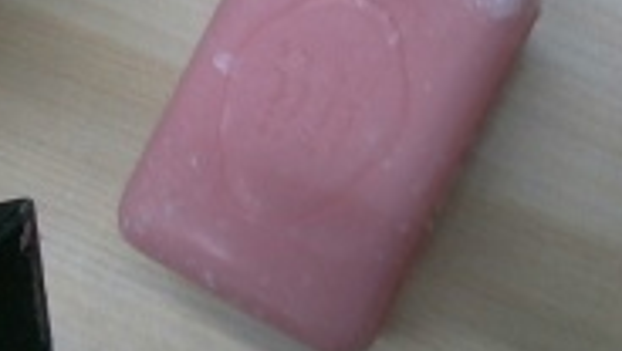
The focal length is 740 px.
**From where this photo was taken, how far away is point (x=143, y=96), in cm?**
16.9

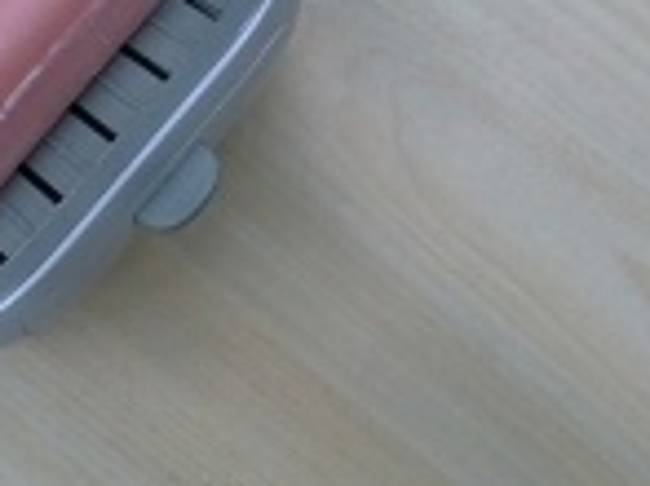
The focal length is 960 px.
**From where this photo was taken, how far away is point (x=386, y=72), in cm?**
24.9

